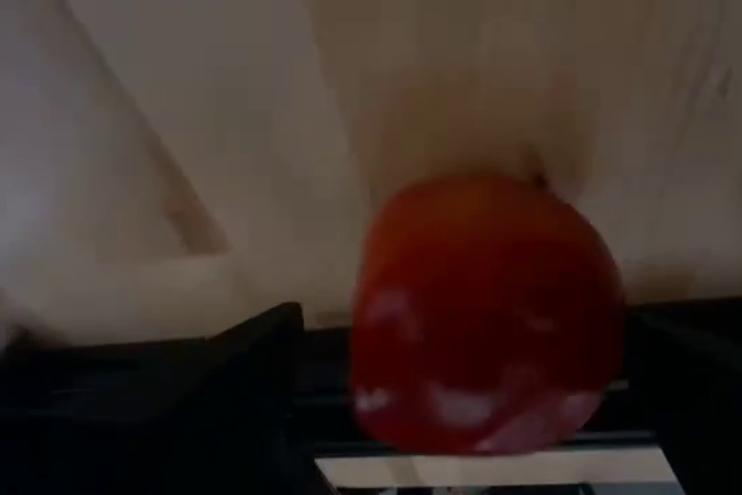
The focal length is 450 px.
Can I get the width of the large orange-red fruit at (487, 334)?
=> Probably around 5.8 centimeters.
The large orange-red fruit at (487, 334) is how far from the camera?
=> Maybe 8.6 centimeters.
